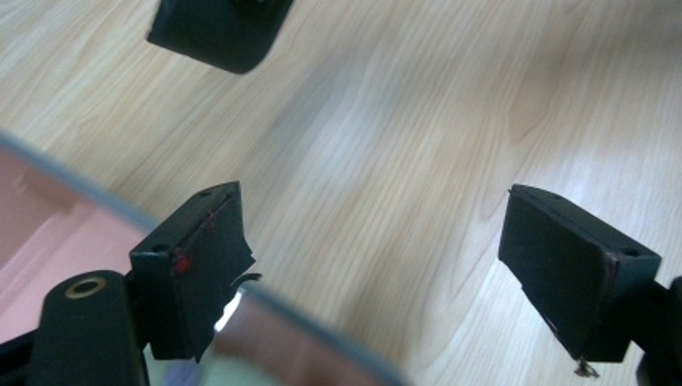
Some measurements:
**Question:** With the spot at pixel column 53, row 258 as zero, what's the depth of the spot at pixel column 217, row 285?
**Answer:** -13 centimetres

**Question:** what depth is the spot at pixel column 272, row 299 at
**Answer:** 20 centimetres

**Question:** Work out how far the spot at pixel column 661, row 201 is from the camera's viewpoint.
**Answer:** 20 centimetres

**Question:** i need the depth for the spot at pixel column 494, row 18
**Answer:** 27 centimetres

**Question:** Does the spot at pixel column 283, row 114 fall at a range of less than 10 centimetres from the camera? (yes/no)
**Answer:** No

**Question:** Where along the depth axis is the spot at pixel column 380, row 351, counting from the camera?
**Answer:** 18 centimetres

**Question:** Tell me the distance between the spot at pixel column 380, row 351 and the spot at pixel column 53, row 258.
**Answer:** 21 centimetres

